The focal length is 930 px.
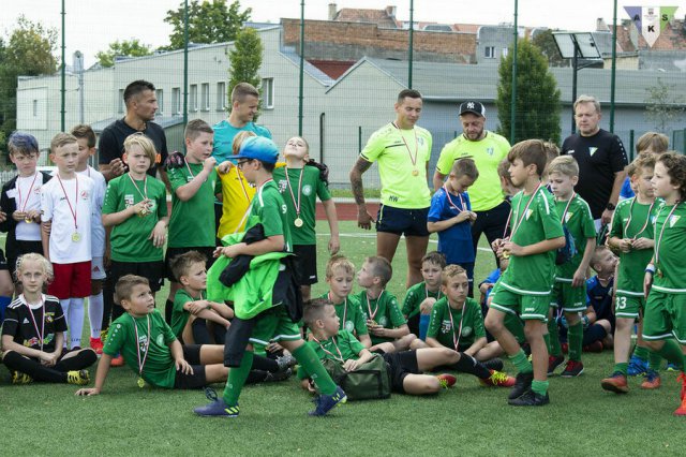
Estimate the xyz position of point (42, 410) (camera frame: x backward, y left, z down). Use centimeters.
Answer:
(-580, 187, 113)

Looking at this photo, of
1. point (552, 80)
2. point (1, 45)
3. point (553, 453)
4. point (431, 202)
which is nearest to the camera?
point (553, 453)

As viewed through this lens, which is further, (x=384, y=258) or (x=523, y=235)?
(x=384, y=258)

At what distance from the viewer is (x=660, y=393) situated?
21.0 ft

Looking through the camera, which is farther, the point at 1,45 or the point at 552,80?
the point at 1,45

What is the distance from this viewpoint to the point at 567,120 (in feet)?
105

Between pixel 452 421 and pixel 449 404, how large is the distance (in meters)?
0.44

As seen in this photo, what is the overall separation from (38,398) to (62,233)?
1546mm

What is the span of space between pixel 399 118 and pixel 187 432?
4.38m

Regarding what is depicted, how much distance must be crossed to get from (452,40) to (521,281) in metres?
50.0

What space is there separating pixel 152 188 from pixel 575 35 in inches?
567

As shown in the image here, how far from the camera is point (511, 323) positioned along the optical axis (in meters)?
6.44

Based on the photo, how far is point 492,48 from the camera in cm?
6525

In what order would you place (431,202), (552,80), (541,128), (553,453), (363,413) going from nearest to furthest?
(553,453) < (363,413) < (431,202) < (541,128) < (552,80)

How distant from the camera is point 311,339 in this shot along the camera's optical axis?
662 centimetres

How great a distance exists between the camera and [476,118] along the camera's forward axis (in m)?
8.80

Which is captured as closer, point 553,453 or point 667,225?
point 553,453

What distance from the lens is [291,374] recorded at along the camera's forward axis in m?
6.97

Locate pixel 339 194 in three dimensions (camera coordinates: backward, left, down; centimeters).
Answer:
(-2811, 11, -102)

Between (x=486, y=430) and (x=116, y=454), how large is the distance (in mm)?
2072

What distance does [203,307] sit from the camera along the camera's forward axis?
22.8 ft

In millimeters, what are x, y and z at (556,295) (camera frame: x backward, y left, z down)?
(-6980, -1600, 501)

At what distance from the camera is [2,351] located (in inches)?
266
